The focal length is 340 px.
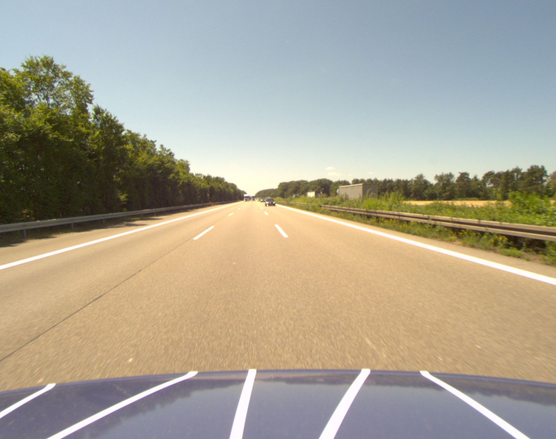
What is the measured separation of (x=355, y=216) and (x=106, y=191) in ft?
65.0

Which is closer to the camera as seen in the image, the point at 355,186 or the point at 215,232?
the point at 215,232

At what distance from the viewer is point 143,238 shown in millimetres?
14350

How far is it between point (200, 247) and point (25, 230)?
893 centimetres

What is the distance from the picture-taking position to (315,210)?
33044mm

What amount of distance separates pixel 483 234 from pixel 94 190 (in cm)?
2501

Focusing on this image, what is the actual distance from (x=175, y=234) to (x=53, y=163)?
10145 millimetres

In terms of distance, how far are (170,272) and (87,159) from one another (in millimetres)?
19530

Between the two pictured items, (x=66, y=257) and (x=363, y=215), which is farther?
(x=363, y=215)

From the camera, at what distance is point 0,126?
15572mm

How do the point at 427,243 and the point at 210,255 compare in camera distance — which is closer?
the point at 210,255

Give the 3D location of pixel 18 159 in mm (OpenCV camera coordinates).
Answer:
(-14471, -3319, 17354)

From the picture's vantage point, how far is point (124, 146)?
95.2 feet

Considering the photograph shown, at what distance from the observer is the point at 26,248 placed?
467 inches

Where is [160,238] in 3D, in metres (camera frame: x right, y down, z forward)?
(-5.14, 0.80, 14.12)

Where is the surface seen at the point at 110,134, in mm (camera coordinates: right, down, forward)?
(-14526, -7280, 27450)

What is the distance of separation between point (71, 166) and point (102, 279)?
58.0ft

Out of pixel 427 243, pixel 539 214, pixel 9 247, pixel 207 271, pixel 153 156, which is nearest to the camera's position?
pixel 207 271

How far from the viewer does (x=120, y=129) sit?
1112 inches

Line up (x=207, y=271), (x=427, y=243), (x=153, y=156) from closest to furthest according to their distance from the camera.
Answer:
(x=207, y=271) → (x=427, y=243) → (x=153, y=156)

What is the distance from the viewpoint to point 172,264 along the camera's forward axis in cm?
848

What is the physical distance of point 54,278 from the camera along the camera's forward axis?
7.08 metres

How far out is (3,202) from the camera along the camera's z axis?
15792mm
